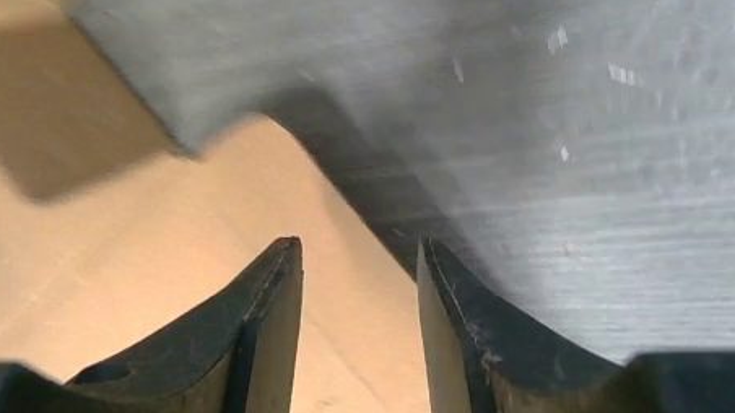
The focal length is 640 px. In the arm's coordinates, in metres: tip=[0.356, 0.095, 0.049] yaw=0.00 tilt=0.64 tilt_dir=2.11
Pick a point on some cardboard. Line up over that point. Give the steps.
Cardboard: pixel (34, 226)
Where the gripper would land: (409, 187)
Error right in the picture: about -0.157 m
Error up in the picture: about -0.038 m
Picture right, in the arm's axes = (cos(yaw), sin(yaw)) = (cos(0.00), sin(0.00)) = (1.000, 0.000)
Picture up, in the arm's axes = (-sin(yaw), cos(yaw)) = (0.000, 1.000)
Move = error right * picture right + error up * picture up = -0.157 * (1.000, 0.000) + (-0.038) * (0.000, 1.000) = (-0.157, -0.038) m
New position = tip + move = (0.356, 0.095) + (-0.157, -0.038) = (0.199, 0.057) m
Length of the move = sqrt((-0.157)^2 + (-0.038)^2) = 0.162 m
Lined up before moving (within 0.02 m)? 0.162 >= 0.02, so no
